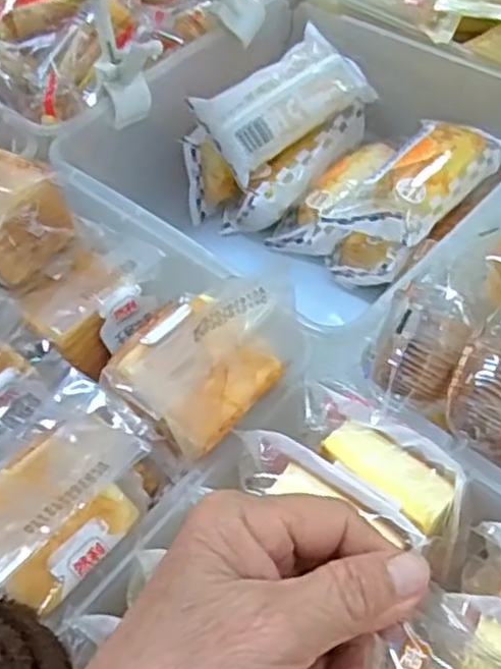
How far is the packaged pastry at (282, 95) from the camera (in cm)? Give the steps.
Edges: (216, 146), (349, 58)
Physical size ≈ 12.6 cm
Apparent size = √((349 - 216)² + (146 - 58)²) = 159 px
Focal length ≈ 750 px
Depth = focal length · physical size / apparent size = 750 · 12.6 / 159 = 59.4 cm
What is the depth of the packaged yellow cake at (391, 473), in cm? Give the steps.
Edges: (309, 385), (455, 544)
Physical size ≈ 11.1 cm
Apparent size = √((455 - 309)² + (544 - 385)²) = 216 px
Depth = focal length · physical size / apparent size = 750 · 11.1 / 216 = 38.5 cm
